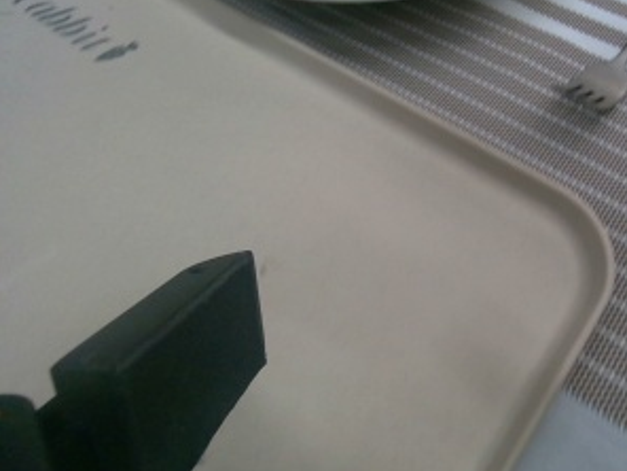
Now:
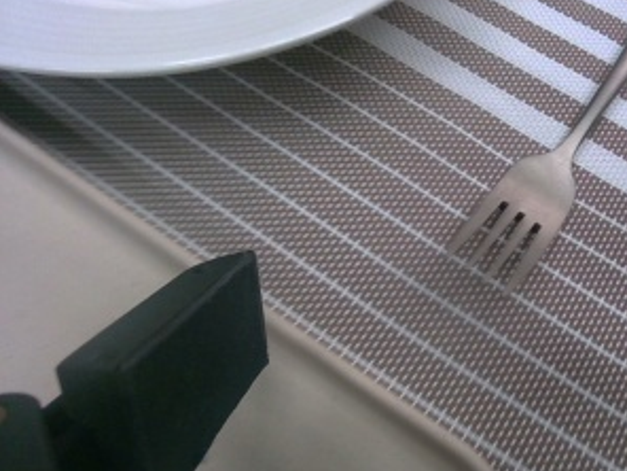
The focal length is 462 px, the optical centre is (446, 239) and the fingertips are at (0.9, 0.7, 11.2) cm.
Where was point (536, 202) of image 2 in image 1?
[601, 87]
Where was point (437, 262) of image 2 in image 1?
[540, 117]
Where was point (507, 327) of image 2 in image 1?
[587, 152]
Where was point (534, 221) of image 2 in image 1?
[600, 95]
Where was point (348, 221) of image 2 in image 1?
[482, 97]
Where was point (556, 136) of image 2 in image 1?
[612, 54]
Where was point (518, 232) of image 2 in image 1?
[589, 101]
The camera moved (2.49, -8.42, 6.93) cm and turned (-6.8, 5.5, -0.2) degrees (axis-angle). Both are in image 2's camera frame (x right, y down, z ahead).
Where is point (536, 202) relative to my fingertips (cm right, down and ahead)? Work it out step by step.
Same point in image 1: (601, 87)
Lens distortion: small
Without the rotation = (601, 87) rotated by (6.8, -5.5, 0.2) degrees = (560, 29)
Parallax in y = 29 - 202 = -173 px
Pixels from centre = 29 - 239 = -210 px
Depth = (focal length * move down - pixels from centre * move ahead) / parallax = (462 * (-8.42) - (-210) * 6.93) / (-173) = (-3890.04 - (-1455.3)) / (-173) = -2434.74 / (-173) = 14.1 cm
Right of the camera = (x - centre x) * depth / focal length = (536 - 446) * 14.1 / 462 = 2.7 cm
Down from the camera = (y - centre y) * depth / focal length = (202 - 239) * 14.1 / 462 = -1.1 cm
From the fingertips = (right, down, depth) - fingertips = (2.7, -1.1, 14.1) - (0.9, 0.7, 11.2) = (1.8, -1.8, 2.9) cm
Between the fingers? no
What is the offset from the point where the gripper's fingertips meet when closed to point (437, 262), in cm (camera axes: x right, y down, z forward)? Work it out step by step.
Same point in image 1: (540, 117)
Lens distortion: small
Without the rotation = (540, 117) rotated by (6.8, -5.5, 0.2) degrees = (498, 59)
Parallax in y = 59 - 262 = -203 px
Pixels from centre = 59 - 239 = -180 px
Depth = (focal length * move down - pixels from centre * move ahead) / parallax = (462 * (-8.42) - (-180) * 6.93) / (-203) = (-3890.04 - (-1247.4)) / (-203) = -2642.64 / (-203) = 13.0 cm
Right of the camera = (x - centre x) * depth / focal length = (437 - 446) * 13.0 / 462 = -0.3 cm
Down from the camera = (y - centre y) * depth / focal length = (262 - 239) * 13.0 / 462 = 0.6 cm
From the fingertips = (right, down, depth) - fingertips = (-0.3, 0.6, 13.0) - (0.9, 0.7, 11.2) = (-1.2, -0.1, 1.8) cm
Between the fingers? no
